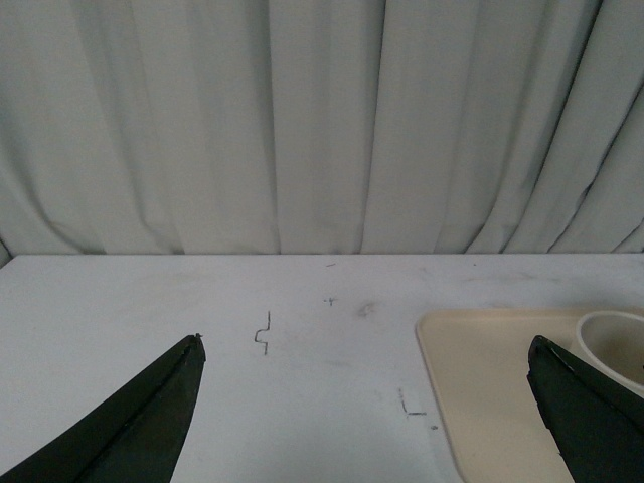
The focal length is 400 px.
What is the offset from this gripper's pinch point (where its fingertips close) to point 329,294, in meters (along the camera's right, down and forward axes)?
(0.001, 0.040, 0.425)

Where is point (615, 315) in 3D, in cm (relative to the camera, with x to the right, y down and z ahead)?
(26.6, 6.2, 36.0)

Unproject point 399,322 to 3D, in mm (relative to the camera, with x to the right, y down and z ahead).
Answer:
(94, 90, 481)

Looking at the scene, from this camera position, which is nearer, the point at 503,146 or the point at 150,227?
the point at 503,146

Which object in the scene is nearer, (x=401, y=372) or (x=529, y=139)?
(x=401, y=372)

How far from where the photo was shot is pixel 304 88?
1.442ft

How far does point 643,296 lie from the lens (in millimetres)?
529

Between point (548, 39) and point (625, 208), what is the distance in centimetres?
28.3

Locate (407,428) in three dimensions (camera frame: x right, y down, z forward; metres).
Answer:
(0.077, 0.162, 0.359)

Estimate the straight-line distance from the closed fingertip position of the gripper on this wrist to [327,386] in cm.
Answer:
31.9

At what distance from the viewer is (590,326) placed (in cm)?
36.1

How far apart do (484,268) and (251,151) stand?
0.368 m

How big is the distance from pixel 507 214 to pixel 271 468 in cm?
45.0

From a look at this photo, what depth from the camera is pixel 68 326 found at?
47.4cm

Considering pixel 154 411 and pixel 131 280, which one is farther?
pixel 131 280

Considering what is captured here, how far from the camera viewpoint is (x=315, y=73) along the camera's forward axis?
0.432 meters

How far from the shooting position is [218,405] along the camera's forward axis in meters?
0.380

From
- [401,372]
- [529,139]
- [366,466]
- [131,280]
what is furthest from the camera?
[131,280]

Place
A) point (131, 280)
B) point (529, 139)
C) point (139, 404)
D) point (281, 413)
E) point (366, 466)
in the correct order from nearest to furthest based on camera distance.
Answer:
point (139, 404)
point (366, 466)
point (281, 413)
point (529, 139)
point (131, 280)

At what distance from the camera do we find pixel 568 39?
16.99 inches

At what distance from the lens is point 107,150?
0.478 meters

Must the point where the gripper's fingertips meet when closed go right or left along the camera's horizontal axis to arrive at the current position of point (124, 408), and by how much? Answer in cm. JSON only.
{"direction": "left", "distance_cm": 4.5}

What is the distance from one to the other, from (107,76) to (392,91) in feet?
1.027

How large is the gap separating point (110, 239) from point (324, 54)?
39.3 centimetres

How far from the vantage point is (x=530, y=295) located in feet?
1.735

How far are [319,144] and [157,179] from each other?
0.214 metres

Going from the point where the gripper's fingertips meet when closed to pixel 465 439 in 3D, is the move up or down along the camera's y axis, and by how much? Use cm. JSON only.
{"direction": "down", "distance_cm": 14.6}
